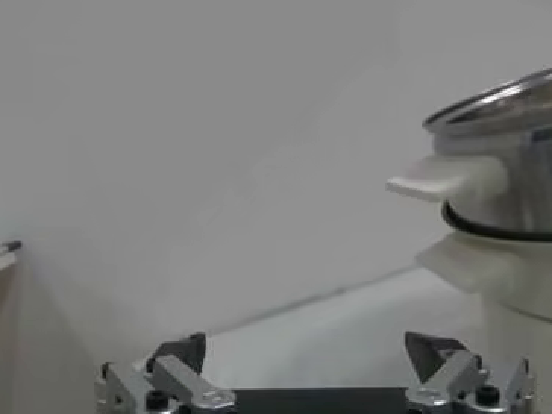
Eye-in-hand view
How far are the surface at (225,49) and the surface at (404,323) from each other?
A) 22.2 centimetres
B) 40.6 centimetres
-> B
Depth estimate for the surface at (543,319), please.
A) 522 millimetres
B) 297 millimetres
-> B
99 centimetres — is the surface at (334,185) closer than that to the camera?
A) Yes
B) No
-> A
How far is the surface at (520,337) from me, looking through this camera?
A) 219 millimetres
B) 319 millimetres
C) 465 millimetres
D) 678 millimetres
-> B
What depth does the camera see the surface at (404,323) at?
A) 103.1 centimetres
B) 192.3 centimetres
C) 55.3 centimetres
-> C
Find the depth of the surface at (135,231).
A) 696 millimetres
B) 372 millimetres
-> A
